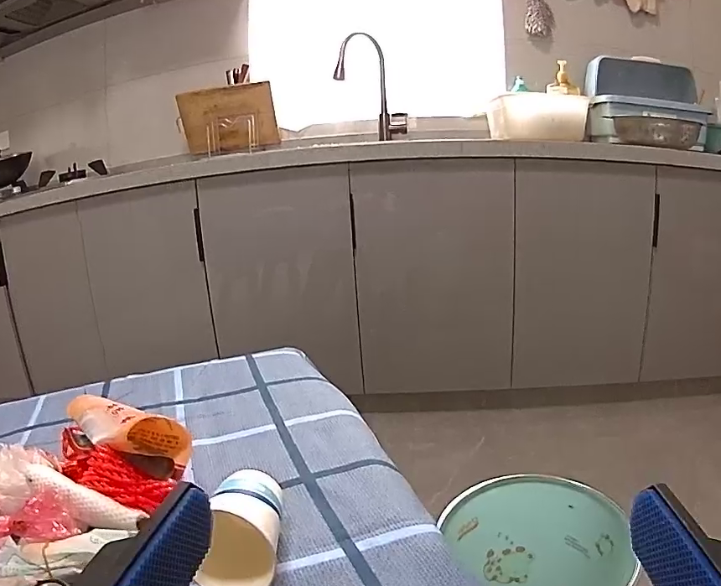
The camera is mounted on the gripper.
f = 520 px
**Question:** Estimate depth: the paper cup at (243, 543). [m] Digits only.
**Answer:** 0.30

**Question:** Work out which of the point at (321, 289) and the point at (334, 491) is closer to the camera.
**Answer:** point at (334, 491)

**Question:** Pick the farther one: the mint-green bin at (541, 557) or the point at (409, 256).
**Answer:** point at (409, 256)

**Question:** By what amount is the point at (271, 28) deeper than the point at (31, 515), in m? Digits only.
**Answer:** 1.45

**Question:** Where along the depth axis is the point at (59, 236), counting from the camera, in m? Digits only.
**Answer:** 1.45

**Question:** Distance from the point at (285, 332) to the paper cup at (243, 543), in m? Digits only.
**Answer:** 1.17

**Question:** How far does the point at (271, 28) sit from the mint-green bin at (541, 557), in m? Digits only.
**Answer:** 1.87

